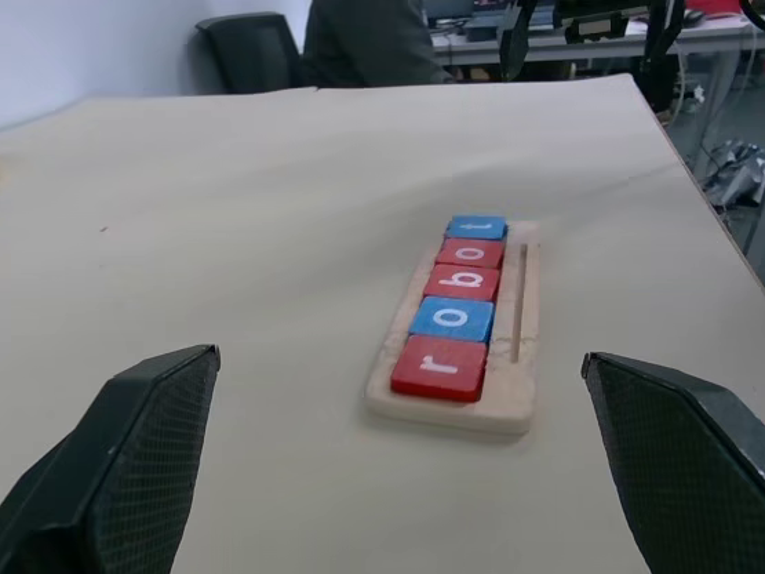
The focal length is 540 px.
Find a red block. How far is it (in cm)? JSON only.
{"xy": [441, 369], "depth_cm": 19.4}
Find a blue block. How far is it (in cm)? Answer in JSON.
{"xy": [444, 318], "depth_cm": 22.2}
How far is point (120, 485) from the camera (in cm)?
6.3
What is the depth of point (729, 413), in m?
0.069
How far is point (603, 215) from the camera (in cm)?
33.2
